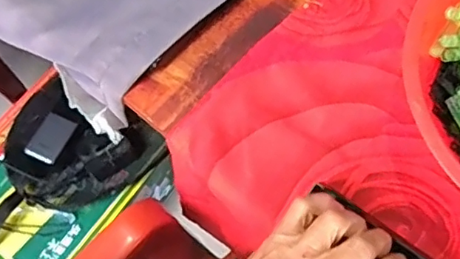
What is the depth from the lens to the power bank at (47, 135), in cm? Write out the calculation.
Edges: (64, 117), (36, 159)
Actual span across the view ≈ 7.9 cm
Apparent span = √((64 - 36)² + (159 - 117)²) = 50 px
Focal length ≈ 550 px
Distance from the camera = focal length · actual span / apparent span = 550 · 7.9 / 50 = 86.9 cm
